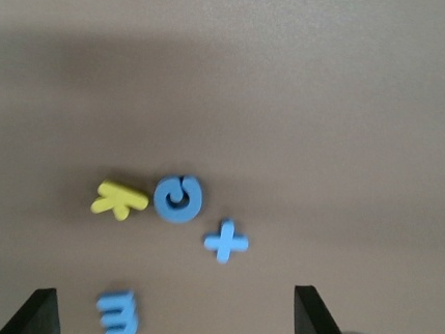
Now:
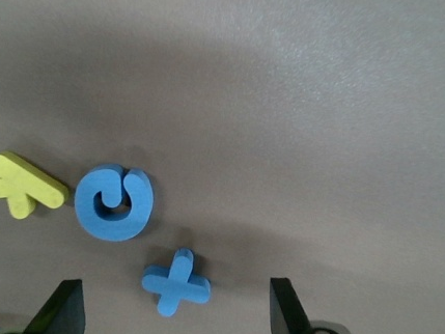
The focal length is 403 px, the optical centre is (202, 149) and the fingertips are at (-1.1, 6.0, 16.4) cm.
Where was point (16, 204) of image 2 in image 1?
[118, 212]
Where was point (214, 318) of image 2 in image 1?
[254, 259]
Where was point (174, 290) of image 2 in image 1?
[225, 245]
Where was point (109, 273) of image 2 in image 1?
[182, 243]
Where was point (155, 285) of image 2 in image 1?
[212, 245]
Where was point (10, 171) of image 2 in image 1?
[112, 192]
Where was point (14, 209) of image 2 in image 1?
[117, 215]
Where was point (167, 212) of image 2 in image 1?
[212, 197]
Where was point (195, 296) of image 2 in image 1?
[239, 246]
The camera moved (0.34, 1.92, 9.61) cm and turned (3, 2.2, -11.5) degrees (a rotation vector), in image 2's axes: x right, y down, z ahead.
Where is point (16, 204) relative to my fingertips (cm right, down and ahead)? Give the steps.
Same point in image 1: (118, 212)
Lens distortion: small
With the camera's turn undone = (118, 212) rotated by (-3, -2.2, 11.5) degrees = (88, 214)
Disparity in x = 88 - 16 = 72 px
Pixels from centre = 88 - 202 = -114 px
Depth = (focal length * move right - pixels from centre * move ahead) / disparity = (403 * 0.34 - (-114) * 9.61) / 72 = (137.02 - (-1095.54)) / 72 = 1232.56 / 72 = 17.1 cm
Right of the camera = (x - centre x) * depth / focal length = (16 - 202) * 17.1 / 403 = -7.9 cm
Down from the camera = (y - centre y) * depth / focal length = (204 - 149) * 17.1 / 403 = 2.3 cm
Offset = (right, down, depth) - fingertips = (-7.9, 2.3, 17.1) - (-1.1, 6.0, 16.4) = (-6.8, -3.7, 0.7) cm
Would closing now pinch that exact spot? no
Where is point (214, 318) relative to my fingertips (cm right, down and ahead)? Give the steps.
Same point in image 1: (254, 259)
Lens distortion: small
With the camera's turn undone = (254, 259) rotated by (-3, -2.2, 11.5) degrees = (214, 288)
Disparity in y = 288 - 318 = -30 px
Pixels from centre = 288 - 149 = 139 px
Depth = (focal length * move down - pixels from centre * move ahead) / disparity = (403 * 1.92 - 139 * 9.61) / (-30) = (773.76 - 1335.79) / (-30) = -562.03 / (-30) = 18.7 cm
Right of the camera = (x - centre x) * depth / focal length = (214 - 202) * 18.7 / 403 = 0.6 cm
Down from the camera = (y - centre y) * depth / focal length = (318 - 149) * 18.7 / 403 = 7.8 cm
Offset = (right, down, depth) - fingertips = (0.6, 7.8, 18.7) - (-1.1, 6.0, 16.4) = (1.7, 1.8, 2.3) cm
Would closing now pinch that exact spot? no
